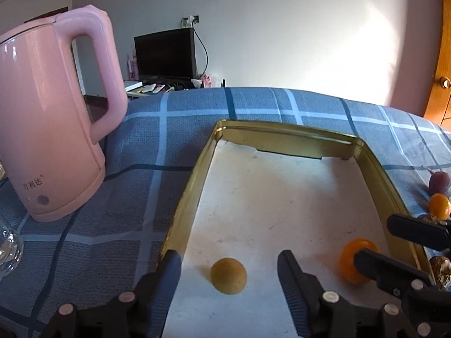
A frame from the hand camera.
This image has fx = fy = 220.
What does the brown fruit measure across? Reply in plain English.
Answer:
The breadth of the brown fruit is about 2.6 cm.
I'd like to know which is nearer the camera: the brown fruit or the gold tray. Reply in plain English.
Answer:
Between the brown fruit and the gold tray, the one that comes first in depth is the brown fruit.
